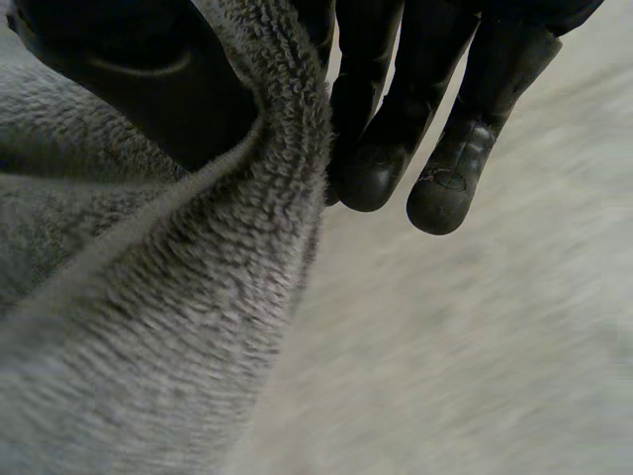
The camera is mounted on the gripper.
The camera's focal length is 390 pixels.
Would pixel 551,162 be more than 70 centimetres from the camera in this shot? no
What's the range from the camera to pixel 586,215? around 49 centimetres
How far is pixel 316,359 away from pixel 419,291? around 16 centimetres
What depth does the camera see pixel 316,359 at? around 51 centimetres
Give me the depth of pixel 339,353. around 51 centimetres
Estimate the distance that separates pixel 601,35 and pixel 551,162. around 19 centimetres
